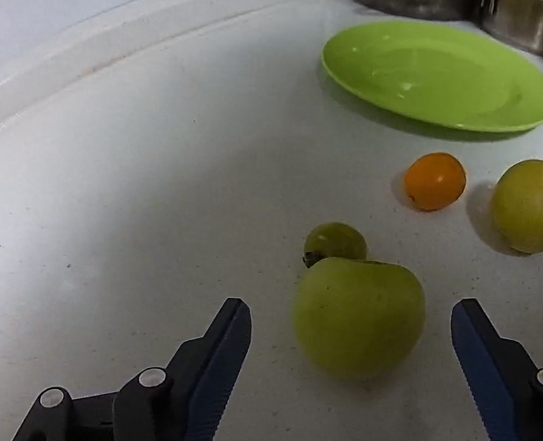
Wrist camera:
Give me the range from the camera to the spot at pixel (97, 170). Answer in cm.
About 25.8 cm

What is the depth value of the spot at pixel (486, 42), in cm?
About 32.8 cm

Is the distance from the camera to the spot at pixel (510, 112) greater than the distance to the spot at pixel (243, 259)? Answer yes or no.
Yes

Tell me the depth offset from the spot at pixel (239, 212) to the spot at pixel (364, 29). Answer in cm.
About 13.5 cm

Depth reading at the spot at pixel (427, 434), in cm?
About 12.3 cm

